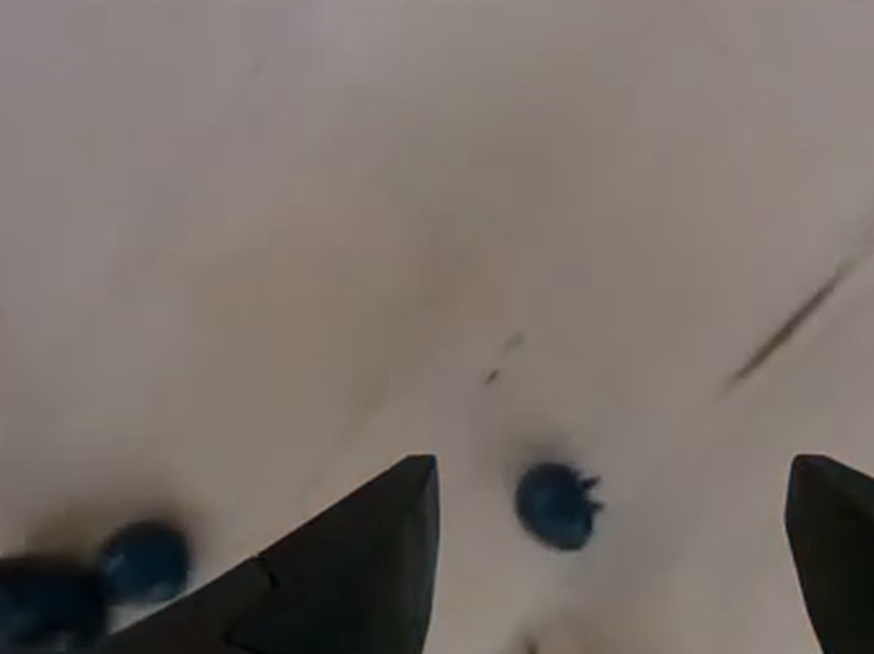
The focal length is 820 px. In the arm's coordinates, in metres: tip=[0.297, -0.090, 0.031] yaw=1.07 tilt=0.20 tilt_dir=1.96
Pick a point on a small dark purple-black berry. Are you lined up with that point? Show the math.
Small dark purple-black berry: pixel (556, 503)
Where the gripper would land: (536, 392)
Error right in the picture ≈ 0.003 m
Error up in the picture ≈ -0.022 m
Picture right, in the arm's axes = (cos(yaw), sin(yaw)) = (cos(1.07), sin(1.07)) = (0.480, 0.877)
Picture up, in the arm's axes = (-sin(yaw), cos(yaw)) = (-0.877, 0.480)
Move = error right · picture right + error up · picture up = 0.003 · (0.480, 0.877) + (-0.022) · (-0.877, 0.480) = (0.021, -0.008) m
New position = tip + move = (0.297, -0.090) + (0.021, -0.008) = (0.318, -0.098) m
Length of the move = √(0.021² + (-0.008)²) = 0.022 m
Lined up (within 0.02 m)? 0.022 ≥ 0.02, so no
